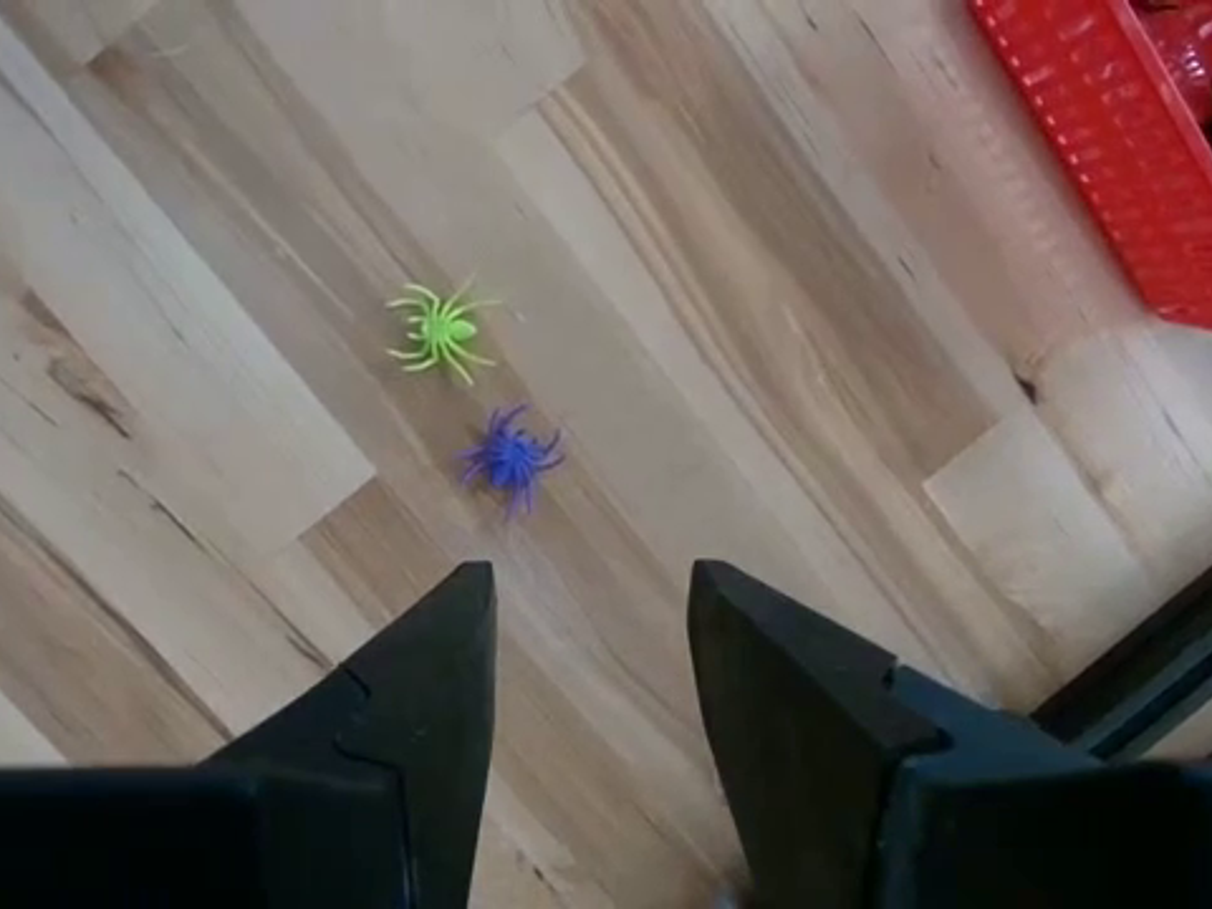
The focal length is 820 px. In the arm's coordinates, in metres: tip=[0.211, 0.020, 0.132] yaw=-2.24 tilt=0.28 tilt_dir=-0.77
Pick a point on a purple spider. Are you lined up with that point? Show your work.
Purple spider: at (516, 455)
Spot straight below the gripper: (547, 476)
Gap right in the picture ≈ -0.009 m
Gap up in the picture ≈ 0.007 m
Picture right, in the arm's axes = (cos(yaw), sin(yaw)) = (cos(-2.24), sin(-2.24)) = (-0.620, -0.784)
Picture up, in the arm's axes = (-sin(yaw), cos(yaw)) = (0.784, -0.620)
Move = gap right * picture right + gap up * picture up = -0.009 * (-0.620, -0.784) + 0.007 * (0.784, -0.620) = (0.011, 0.003) m
Target = tip + move = (0.211, 0.020) + (0.011, 0.003) = (0.222, 0.023) m
Length of the move = sqrt(0.011^2 + 0.003^2) = 0.011 m
Lined up (within 0.02 m)? 0.011 < 0.02, so yes
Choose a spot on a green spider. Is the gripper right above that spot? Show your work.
Green spider: at (443, 326)
Spot straight below the gripper: (547, 476)
Gap right in the picture ≈ -0.031 m
Gap up in the picture ≈ 0.046 m
Picture right, in the arm's axes = (cos(yaw), sin(yaw)) = (cos(-2.24), sin(-2.24)) = (-0.620, -0.784)
Picture up, in the arm's axes = (-sin(yaw), cos(yaw)) = (0.784, -0.620)
Move = gap right * picture right + gap up * picture up = -0.031 * (-0.620, -0.784) + 0.046 * (0.784, -0.620) = (0.055, -0.004) m
Target = tip + move = (0.211, 0.020) + (0.055, -0.004) = (0.266, 0.016) m
Length of the move = sqrt(0.055^2 + (-0.004)^2) = 0.055 m
Lined up (within 0.02 m)? 0.055 >= 0.02, so no
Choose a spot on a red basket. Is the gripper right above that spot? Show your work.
Red basket: at (1114, 66)
Spot straight below the gripper: (547, 476)
Gap right in the picture ≈ 0.147 m
Gap up in the picture ≈ 0.112 m
Picture right, in the arm's axes = (cos(yaw), sin(yaw)) = (cos(-2.24), sin(-2.24)) = (-0.620, -0.784)
Picture up, in the arm's axes = (-sin(yaw), cos(yaw)) = (0.784, -0.620)
Move = gap right * picture right + gap up * picture up = 0.147 * (-0.620, -0.784) + 0.112 * (0.784, -0.620) = (-0.003, -0.185) m
Target = tip + move = (0.211, 0.020) + (-0.003, -0.185) = (0.208, -0.165) m
Length of the move = sqrt((-0.003)^2 + (-0.185)^2) = 0.185 m
Lined up (within 0.02 m)? 0.185 >= 0.02, so no
